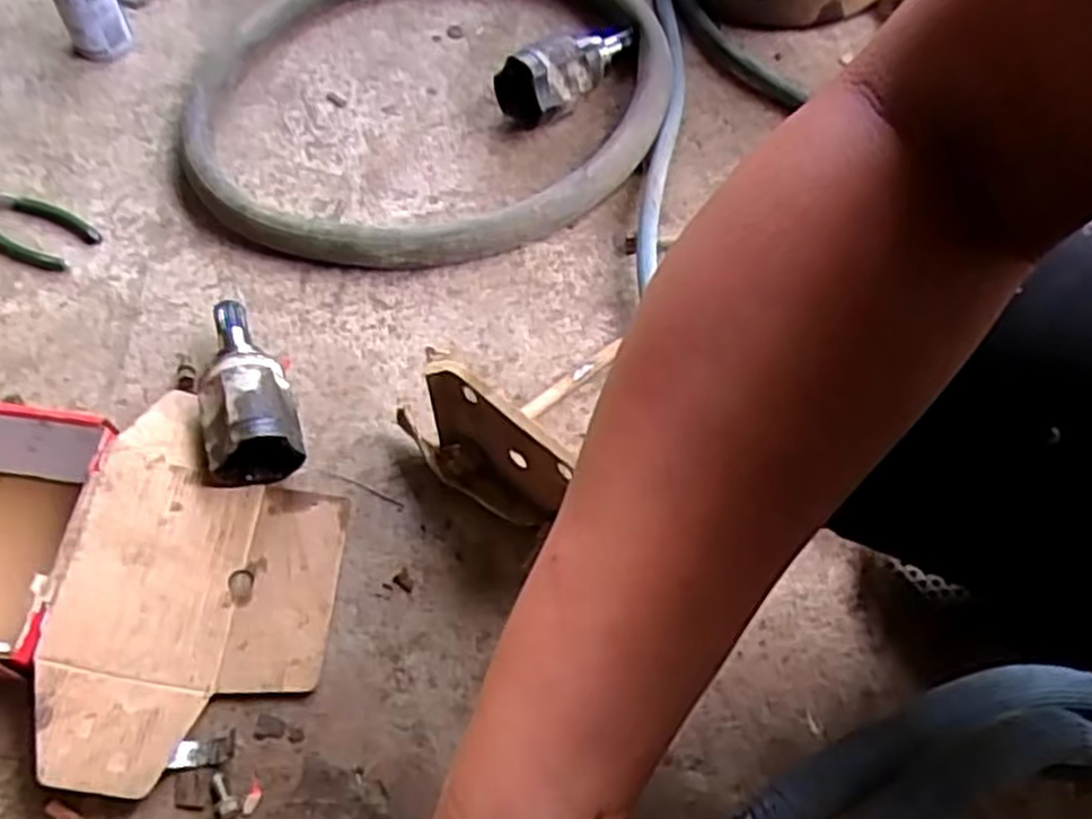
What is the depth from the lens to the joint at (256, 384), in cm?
71.8
